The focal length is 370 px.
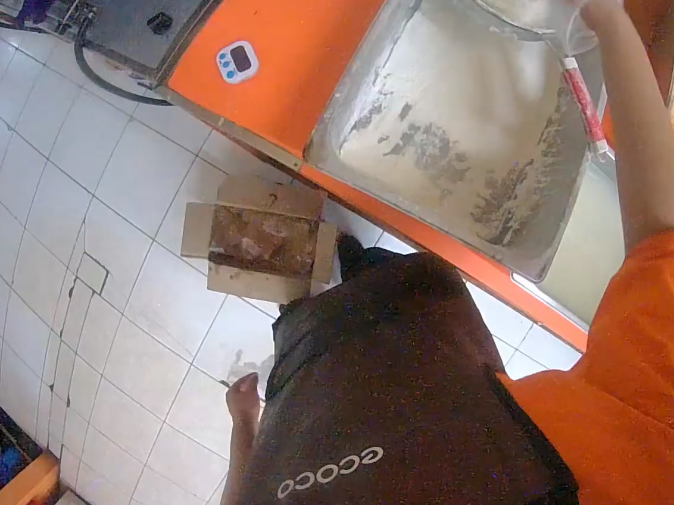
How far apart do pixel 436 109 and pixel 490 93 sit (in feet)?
0.341

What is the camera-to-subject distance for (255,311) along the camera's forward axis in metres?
1.498

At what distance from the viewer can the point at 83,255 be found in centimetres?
145.7

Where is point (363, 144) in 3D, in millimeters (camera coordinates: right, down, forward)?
(39, -160, 526)

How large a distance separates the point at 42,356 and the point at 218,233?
1.480m

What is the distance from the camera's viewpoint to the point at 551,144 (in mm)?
488

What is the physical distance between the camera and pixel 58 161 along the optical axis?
140.9 cm

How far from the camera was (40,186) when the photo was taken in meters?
1.424

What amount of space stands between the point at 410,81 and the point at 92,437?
2.210m

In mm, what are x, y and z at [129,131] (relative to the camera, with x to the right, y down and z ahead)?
(-936, -541, 1390)

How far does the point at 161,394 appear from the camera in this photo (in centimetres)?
153.0

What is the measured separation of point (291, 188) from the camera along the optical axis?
1.232 metres

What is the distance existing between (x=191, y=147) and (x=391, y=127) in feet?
3.696

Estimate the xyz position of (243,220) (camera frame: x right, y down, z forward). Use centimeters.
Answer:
(-31.5, -10.7, 121.1)

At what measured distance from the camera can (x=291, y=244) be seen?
3.960ft

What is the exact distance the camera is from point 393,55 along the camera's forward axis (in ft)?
1.684
